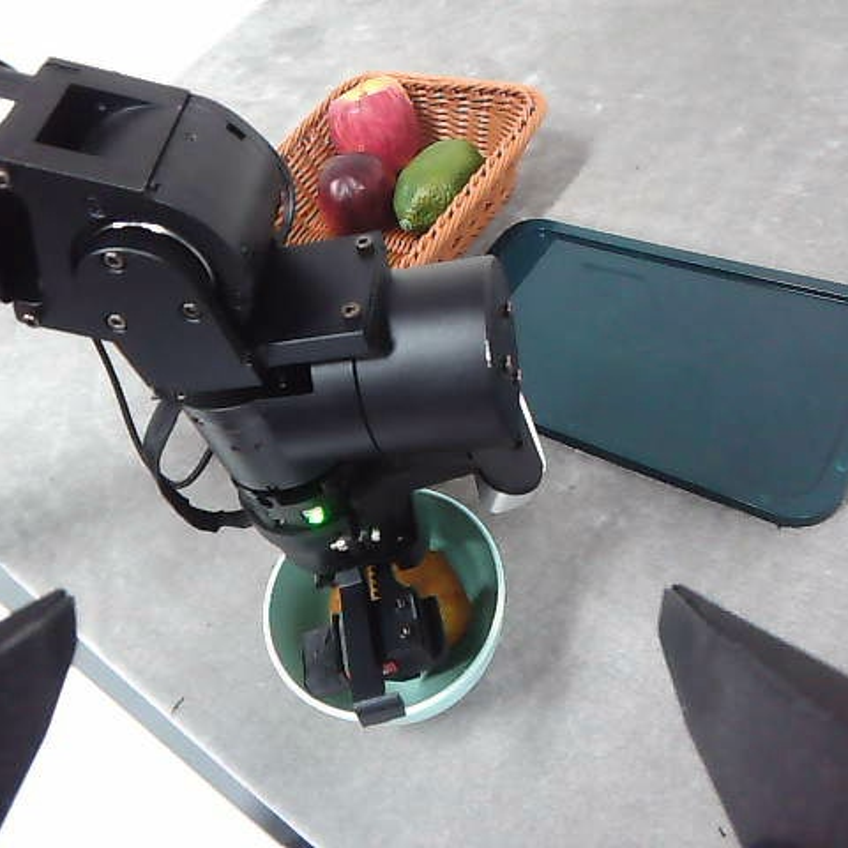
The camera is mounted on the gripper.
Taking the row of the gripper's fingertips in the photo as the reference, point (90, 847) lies below it.
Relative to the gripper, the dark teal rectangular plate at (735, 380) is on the right.
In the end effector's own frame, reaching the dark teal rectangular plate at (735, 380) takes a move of 208 mm to the right, 70 mm down and 326 mm forward.
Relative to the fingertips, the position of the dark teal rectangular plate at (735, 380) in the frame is higher.
